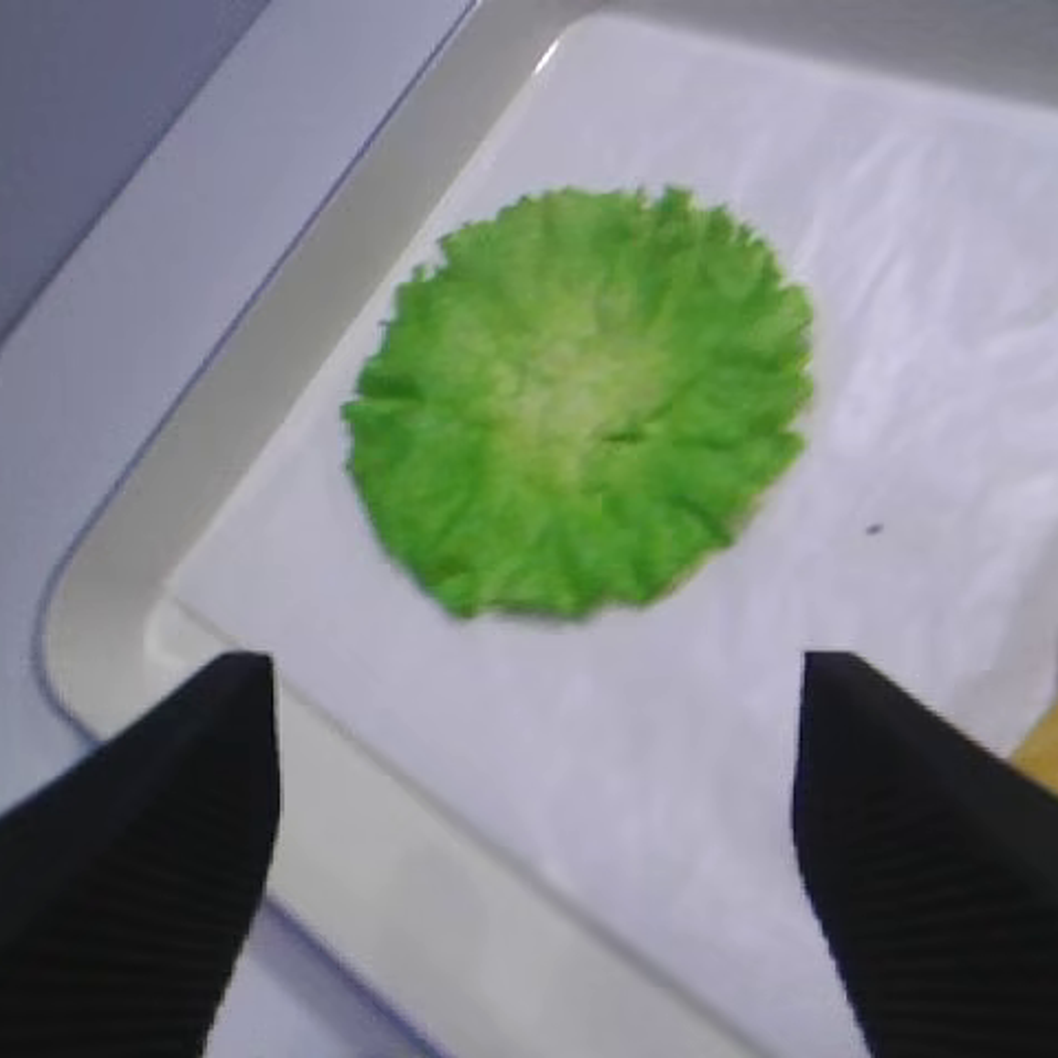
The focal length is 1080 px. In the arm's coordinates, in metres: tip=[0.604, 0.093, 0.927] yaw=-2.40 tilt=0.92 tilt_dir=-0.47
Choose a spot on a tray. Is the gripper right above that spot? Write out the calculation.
Tray: at (499, 964)
Spot straight below the gripper: (756, 843)
Error right in the picture ≈ -0.051 m
Error up in the picture ≈ -0.019 m
Picture right, in the arm's axes = (cos(yaw), sin(yaw)) = (cos(-2.40), sin(-2.40)) = (-0.737, -0.675)
Picture up, in the arm's axes = (-sin(yaw), cos(yaw)) = (0.675, -0.737)
Move = error right * picture right + error up * picture up = -0.051 * (-0.737, -0.675) + (-0.019) * (0.675, -0.737) = (0.025, 0.048) m
Target = tip + move = (0.604, 0.093) + (0.025, 0.048) = (0.629, 0.141) m
Length of the move = sqrt(0.025^2 + 0.048^2) = 0.054 m
Lined up (within 0.02 m)? 0.054 >= 0.02, so no
